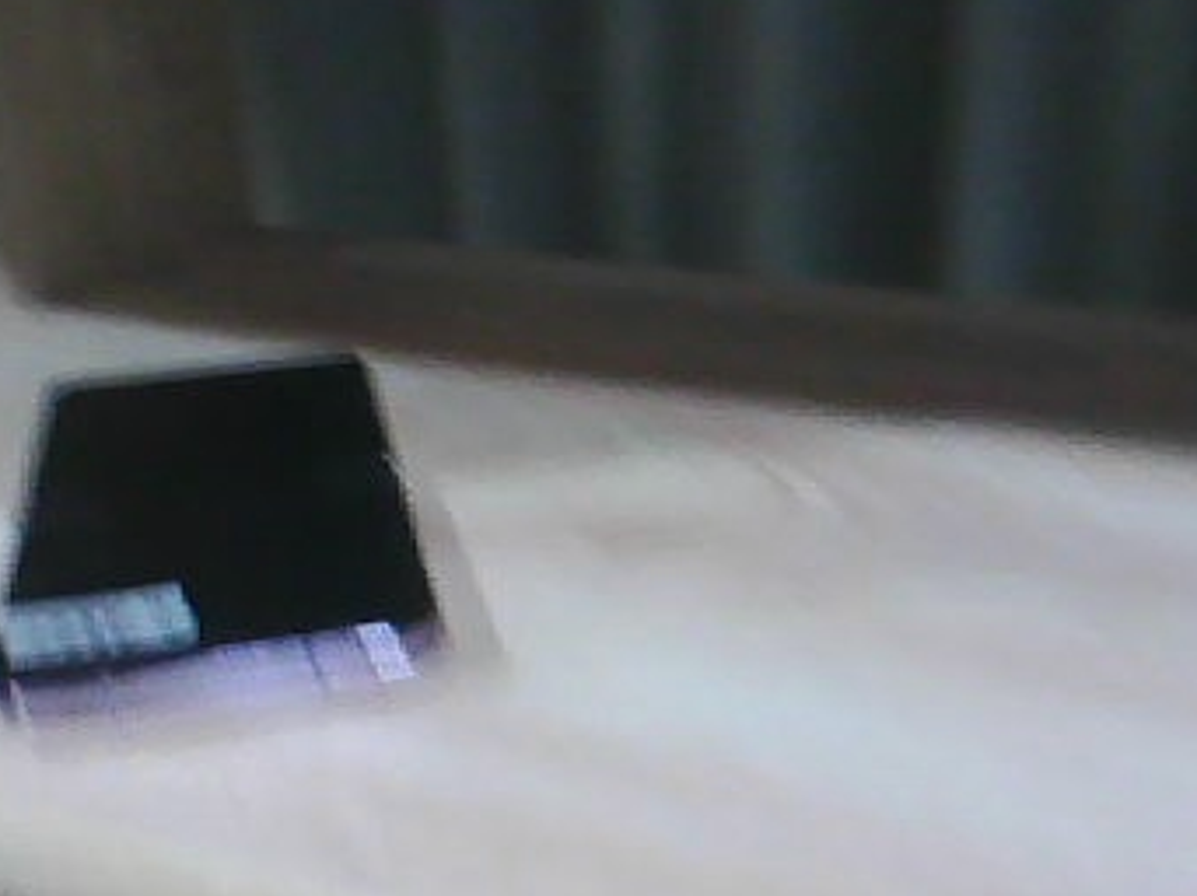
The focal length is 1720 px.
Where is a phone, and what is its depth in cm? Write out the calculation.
Position in the image: (232, 516)
Endpoints: (14, 555), (411, 519)
Size in the image = √((411 − 14)² + (555 − 519)²) = 399 px
True size ≈ 7.5 cm
Distance from the camera = focal length × true size ÷ size in the image = 1720 × 7.5 ÷ 399 = 32.3 cm
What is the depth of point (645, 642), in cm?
31.2
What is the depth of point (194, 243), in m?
0.56
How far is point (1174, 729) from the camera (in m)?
0.28
